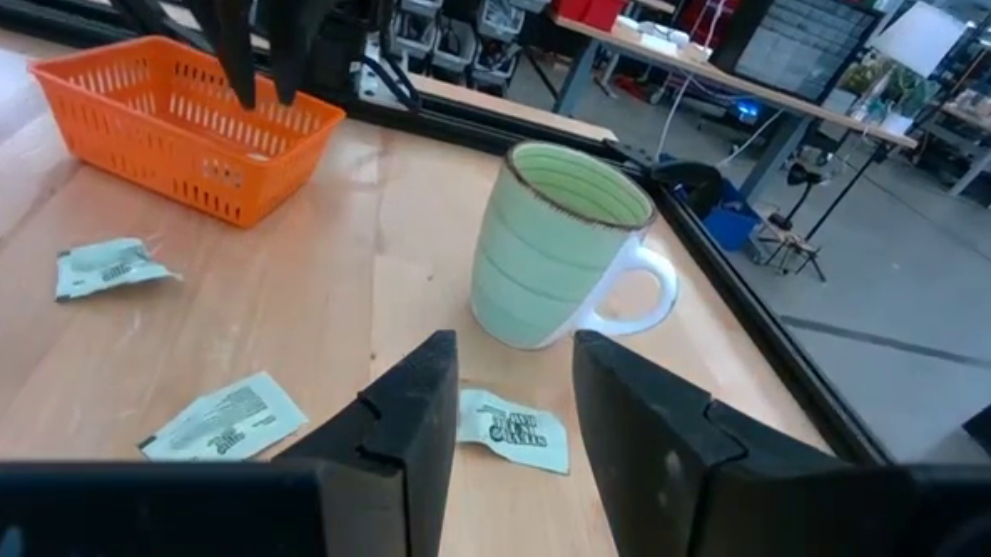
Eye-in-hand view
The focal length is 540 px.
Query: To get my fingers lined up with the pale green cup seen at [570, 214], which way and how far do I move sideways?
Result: About 1.7 in right.
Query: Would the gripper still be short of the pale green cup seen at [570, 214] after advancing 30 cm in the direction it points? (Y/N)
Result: N
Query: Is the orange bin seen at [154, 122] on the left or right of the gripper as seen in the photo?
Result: The answer is left.
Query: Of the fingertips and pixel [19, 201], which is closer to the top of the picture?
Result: Pixel [19, 201] is closer to the top edge than the fingertips.
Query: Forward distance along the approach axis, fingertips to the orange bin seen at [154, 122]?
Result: I'd say 8.4 in.
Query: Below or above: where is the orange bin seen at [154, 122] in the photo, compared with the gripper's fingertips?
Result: The orange bin seen at [154, 122] appears above the gripper's fingertips in the photo.
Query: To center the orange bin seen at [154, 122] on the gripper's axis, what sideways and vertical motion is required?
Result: It's 7.2 in left and 0.8 in up in the gripper's frame.
